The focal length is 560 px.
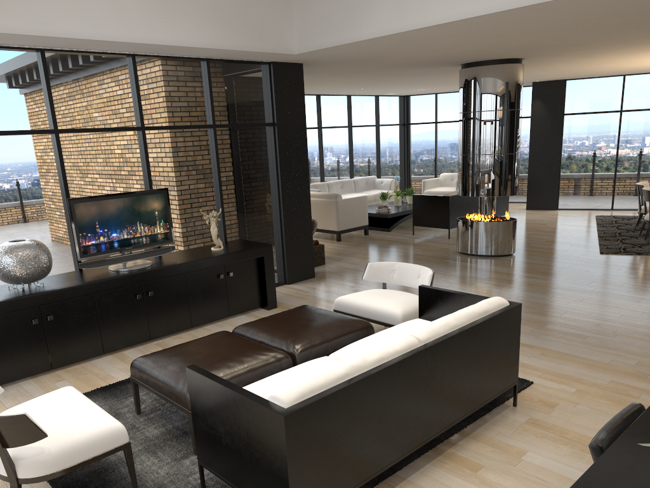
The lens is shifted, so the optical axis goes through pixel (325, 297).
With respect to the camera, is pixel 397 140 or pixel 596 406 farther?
pixel 397 140

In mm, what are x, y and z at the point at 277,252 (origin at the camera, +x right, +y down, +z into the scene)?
(-624, -588, 7298)

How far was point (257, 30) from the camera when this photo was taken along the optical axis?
5782mm

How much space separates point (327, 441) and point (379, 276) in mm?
2983

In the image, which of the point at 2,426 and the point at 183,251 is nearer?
the point at 2,426

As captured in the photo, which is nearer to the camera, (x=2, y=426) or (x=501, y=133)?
(x=2, y=426)

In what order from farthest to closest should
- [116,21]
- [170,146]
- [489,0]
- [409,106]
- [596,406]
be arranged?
[409,106]
[170,146]
[116,21]
[489,0]
[596,406]

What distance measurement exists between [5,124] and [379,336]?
150 inches

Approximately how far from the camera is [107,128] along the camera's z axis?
5.49 meters

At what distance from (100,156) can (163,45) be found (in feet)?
4.08

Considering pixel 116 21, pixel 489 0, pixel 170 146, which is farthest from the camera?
pixel 170 146

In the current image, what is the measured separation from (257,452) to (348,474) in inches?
18.5

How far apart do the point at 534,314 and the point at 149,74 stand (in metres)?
4.65

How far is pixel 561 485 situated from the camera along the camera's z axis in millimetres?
3020

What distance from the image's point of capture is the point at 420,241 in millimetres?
9840

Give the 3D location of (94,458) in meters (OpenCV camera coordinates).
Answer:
(-1.22, 0.85, 2.96)

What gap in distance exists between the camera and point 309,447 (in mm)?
2501

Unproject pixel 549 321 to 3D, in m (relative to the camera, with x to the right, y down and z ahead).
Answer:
(2.21, 0.23, 5.53)

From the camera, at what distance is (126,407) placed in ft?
13.6

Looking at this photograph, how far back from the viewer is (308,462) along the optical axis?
8.24ft

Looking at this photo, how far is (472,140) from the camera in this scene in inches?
316

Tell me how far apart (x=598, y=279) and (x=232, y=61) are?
16.6 ft

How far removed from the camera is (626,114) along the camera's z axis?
11.5 meters
